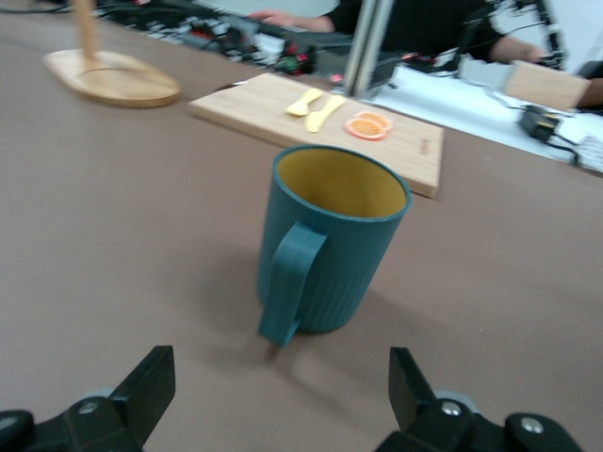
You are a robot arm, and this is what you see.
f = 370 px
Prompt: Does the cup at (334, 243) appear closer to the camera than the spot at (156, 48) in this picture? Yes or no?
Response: Yes.

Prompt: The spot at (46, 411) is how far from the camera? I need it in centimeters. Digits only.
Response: 17.0

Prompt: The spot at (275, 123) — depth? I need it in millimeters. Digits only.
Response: 476

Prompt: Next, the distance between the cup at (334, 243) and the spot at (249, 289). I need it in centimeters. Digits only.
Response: 9.6

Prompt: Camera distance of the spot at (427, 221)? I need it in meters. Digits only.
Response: 0.384

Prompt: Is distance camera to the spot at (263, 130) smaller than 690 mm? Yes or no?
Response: Yes.

